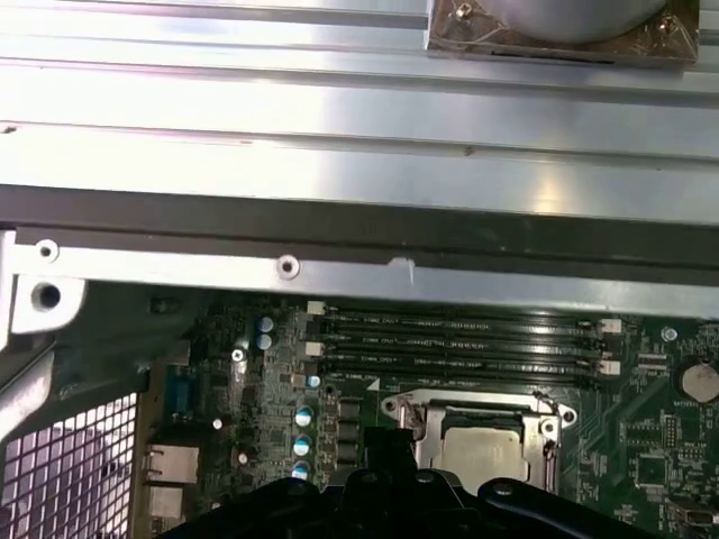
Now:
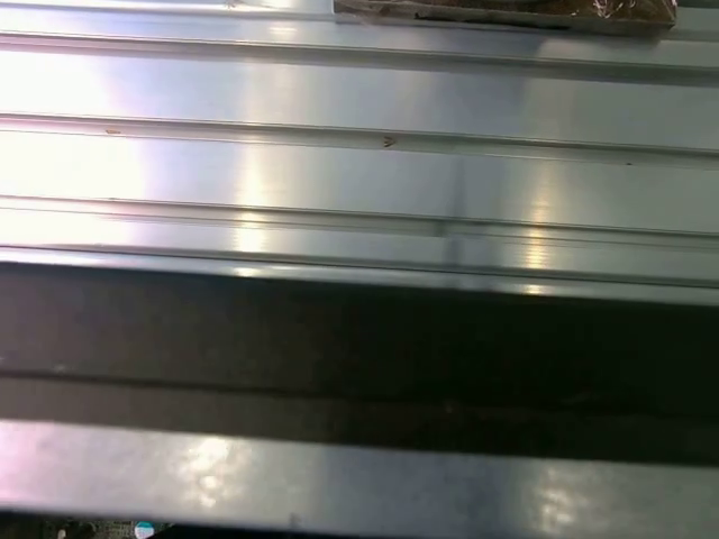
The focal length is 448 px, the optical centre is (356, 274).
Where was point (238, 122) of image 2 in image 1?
[352, 135]
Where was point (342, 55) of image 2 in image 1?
[433, 83]
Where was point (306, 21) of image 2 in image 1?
[406, 55]
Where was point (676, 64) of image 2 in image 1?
[697, 91]
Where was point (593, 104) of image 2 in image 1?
[631, 123]
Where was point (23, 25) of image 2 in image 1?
[182, 58]
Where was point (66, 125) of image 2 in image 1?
[216, 136]
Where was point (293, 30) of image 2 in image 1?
[399, 62]
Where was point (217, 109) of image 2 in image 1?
[335, 125]
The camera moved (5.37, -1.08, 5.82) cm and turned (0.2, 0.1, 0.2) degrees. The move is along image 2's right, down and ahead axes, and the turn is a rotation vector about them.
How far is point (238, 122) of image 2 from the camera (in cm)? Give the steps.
In image 1: (352, 135)
Lens distortion: small
Without the rotation = (352, 135) rotated by (-0.2, -0.1, -0.2) degrees = (351, 137)
Shift in x = 351 - 238 = 113 px
Pixels from centre = 351 - 356 = -5 px
Depth = (focal length × move right - pixels from centre × move ahead) / shift = (448 × 5.37 - (-5) × 5.82) / 113 = (2405.76 - (-29.1)) / 113 = 2434.86 / 113 = 21.5 cm
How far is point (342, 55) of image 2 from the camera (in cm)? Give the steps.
In image 1: (433, 83)
Lens distortion: small
Without the rotation = (433, 83) rotated by (-0.2, -0.1, -0.2) degrees = (431, 85)
Shift in x = 431 - 342 = 89 px
Pixels from centre = 431 - 356 = 75 px
Depth = (focal length × move right - pixels from centre × move ahead) / shift = (448 × 5.37 - 75 × 5.82) / 89 = (2405.76 - 436.5) / 89 = 1969.26 / 89 = 22.1 cm
